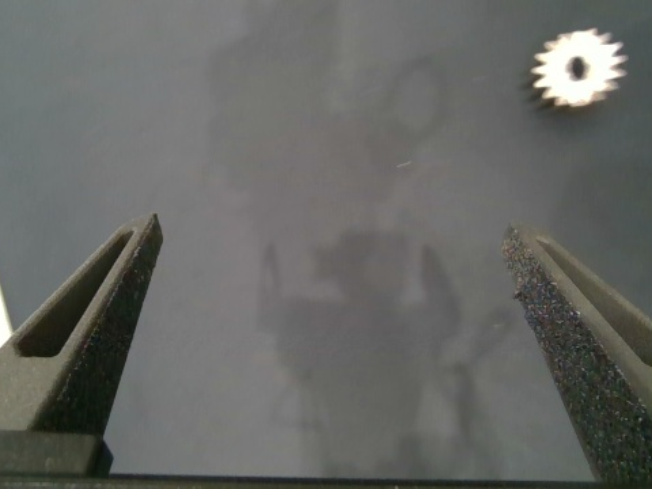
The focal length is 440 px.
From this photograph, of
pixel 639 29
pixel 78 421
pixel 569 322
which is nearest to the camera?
pixel 78 421

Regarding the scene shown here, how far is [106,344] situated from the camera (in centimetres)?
8.6

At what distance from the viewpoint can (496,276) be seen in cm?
29.8

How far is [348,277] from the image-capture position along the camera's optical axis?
0.304 m

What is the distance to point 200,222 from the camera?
30.8cm

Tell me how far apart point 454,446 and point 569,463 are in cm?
7.4

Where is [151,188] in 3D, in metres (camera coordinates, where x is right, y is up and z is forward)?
(-0.126, 0.041, 0.309)

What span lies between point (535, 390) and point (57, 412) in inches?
11.91

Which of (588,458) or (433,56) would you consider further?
(433,56)

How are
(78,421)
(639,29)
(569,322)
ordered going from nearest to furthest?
1. (78,421)
2. (569,322)
3. (639,29)

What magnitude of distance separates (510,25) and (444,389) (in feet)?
0.792

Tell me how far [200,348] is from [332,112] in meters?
0.191

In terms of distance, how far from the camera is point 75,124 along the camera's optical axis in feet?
1.014

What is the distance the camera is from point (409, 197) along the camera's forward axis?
0.980ft

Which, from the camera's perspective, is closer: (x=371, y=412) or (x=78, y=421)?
(x=78, y=421)

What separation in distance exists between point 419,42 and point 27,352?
11.36 inches

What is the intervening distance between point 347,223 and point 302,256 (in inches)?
1.50

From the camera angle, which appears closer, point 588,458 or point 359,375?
point 588,458

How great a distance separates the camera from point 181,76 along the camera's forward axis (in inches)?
11.94

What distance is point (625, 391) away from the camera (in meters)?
0.079

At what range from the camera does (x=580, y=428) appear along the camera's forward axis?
0.306ft

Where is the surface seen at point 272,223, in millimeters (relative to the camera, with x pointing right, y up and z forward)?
(-38, 15, 305)

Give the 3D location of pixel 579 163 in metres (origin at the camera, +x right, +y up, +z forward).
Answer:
(0.160, 0.052, 0.291)
